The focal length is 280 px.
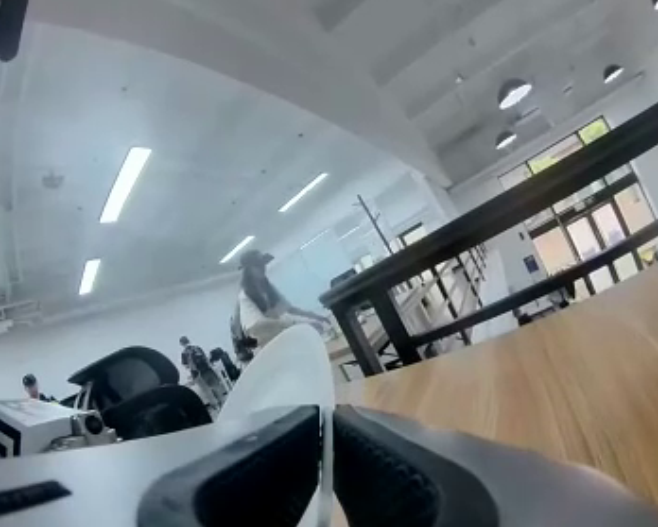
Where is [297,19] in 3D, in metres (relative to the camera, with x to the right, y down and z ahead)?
(-0.304, -2.449, 2.352)

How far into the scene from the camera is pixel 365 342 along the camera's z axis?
0.90m

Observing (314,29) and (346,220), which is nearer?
(314,29)

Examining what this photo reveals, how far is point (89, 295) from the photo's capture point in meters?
4.79

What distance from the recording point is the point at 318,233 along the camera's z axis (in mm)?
6593

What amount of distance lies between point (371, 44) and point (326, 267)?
4.28 meters

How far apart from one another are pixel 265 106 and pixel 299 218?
2868 mm

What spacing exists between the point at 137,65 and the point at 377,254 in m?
5.00

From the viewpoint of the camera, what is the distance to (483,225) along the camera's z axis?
2.055ft

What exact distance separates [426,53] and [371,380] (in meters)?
4.89

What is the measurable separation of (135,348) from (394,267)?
71.6 centimetres

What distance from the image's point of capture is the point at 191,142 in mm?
3535

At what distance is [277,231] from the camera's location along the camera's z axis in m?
6.46

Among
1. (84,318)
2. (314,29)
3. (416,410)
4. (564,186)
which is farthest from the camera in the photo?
(84,318)

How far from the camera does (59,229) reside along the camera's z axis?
330.7cm

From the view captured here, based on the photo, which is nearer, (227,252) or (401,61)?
(401,61)

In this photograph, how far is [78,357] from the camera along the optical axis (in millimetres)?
4240

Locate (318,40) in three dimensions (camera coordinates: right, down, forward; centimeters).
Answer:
(-10.6, -243.5, 265.9)

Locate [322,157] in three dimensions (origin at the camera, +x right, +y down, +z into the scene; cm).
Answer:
(-13.2, -215.8, 561.1)

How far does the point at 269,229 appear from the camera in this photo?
645.2cm

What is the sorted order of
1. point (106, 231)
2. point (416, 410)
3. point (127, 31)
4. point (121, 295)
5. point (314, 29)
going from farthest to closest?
point (121, 295), point (106, 231), point (314, 29), point (127, 31), point (416, 410)

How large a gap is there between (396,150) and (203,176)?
3071 millimetres

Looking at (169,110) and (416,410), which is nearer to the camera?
(416,410)
